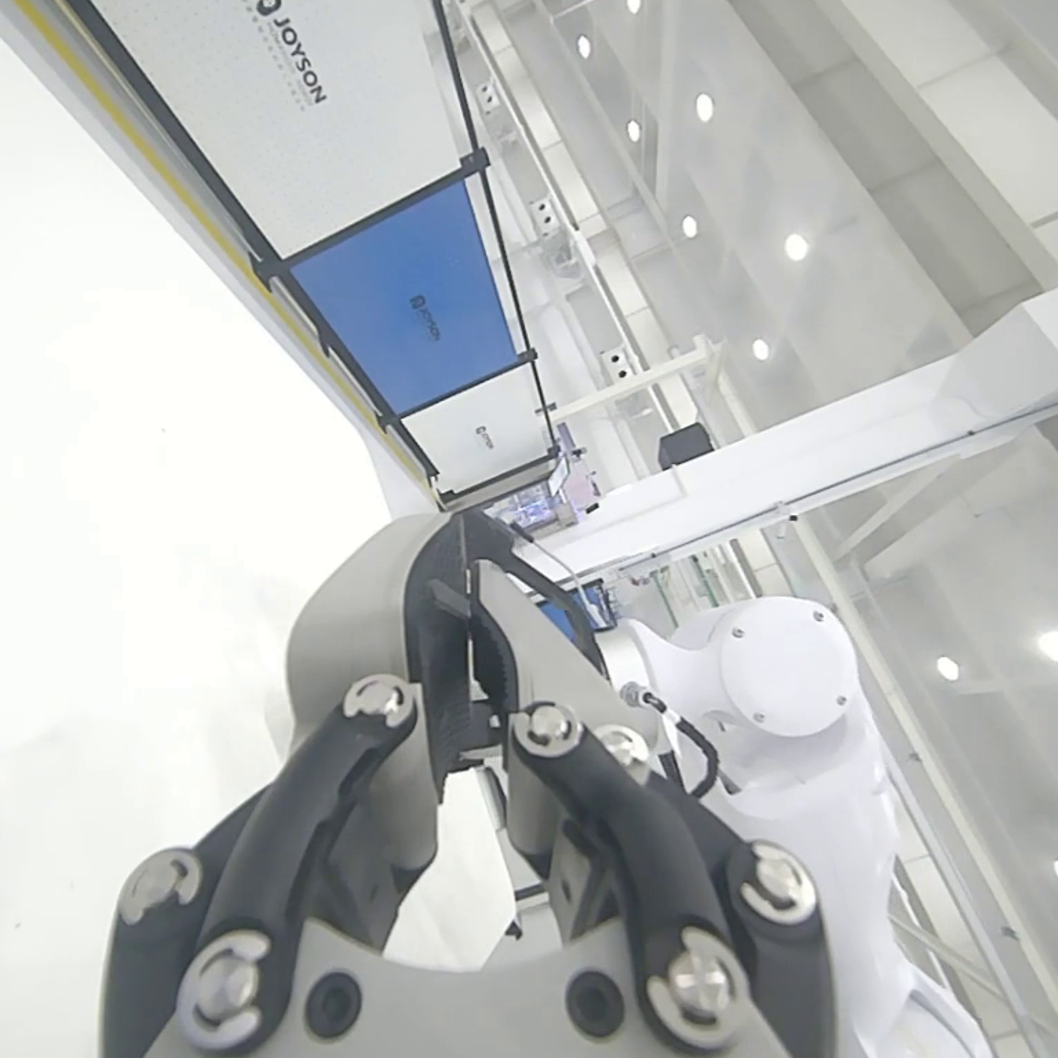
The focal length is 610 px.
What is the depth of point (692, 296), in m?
4.894
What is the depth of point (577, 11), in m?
4.831
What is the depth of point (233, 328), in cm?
49.4
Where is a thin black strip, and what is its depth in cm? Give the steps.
Location: (471, 166)
Edges: (292, 266), (486, 155)
Apparent span = sqrt((486 - 292)^2 + (266 - 155)^2) = 224 px
Physical span ≈ 70.4 cm
Depth = focal length * physical span / apparent span = 610 * 70.4 / 224 = 191.7 cm
